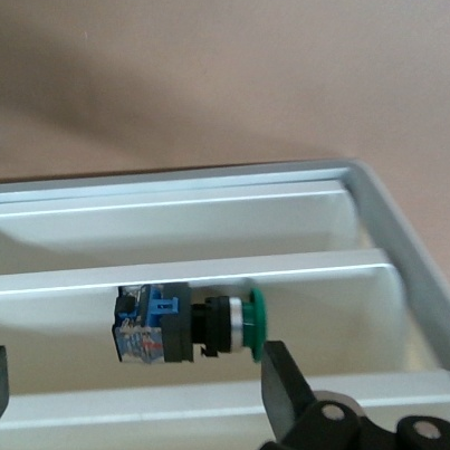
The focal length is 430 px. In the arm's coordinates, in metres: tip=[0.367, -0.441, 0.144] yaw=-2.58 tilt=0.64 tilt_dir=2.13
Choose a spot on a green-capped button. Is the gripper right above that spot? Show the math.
Green-capped button: at (190, 324)
Going straight down, the gripper lands at: (146, 134)
Error right in the picture ≈ 0.024 m
Error up in the picture ≈ -0.040 m
Picture right, in the arm's axes = (cos(yaw), sin(yaw)) = (cos(-2.58), sin(-2.58)) = (-0.846, -0.533)
Picture up, in the arm's axes = (-sin(yaw), cos(yaw)) = (0.533, -0.846)
Move = error right × picture right + error up × picture up = 0.024 × (-0.846, -0.533) + (-0.040) × (0.533, -0.846) = (-0.042, 0.021) m
New position = tip + move = (0.367, -0.441) + (-0.042, 0.021) = (0.325, -0.420) m
Distance to move = √((-0.042)² + 0.021²) = 0.047 m
Lined up (within 0.02 m)? 0.047 ≥ 0.02, so no
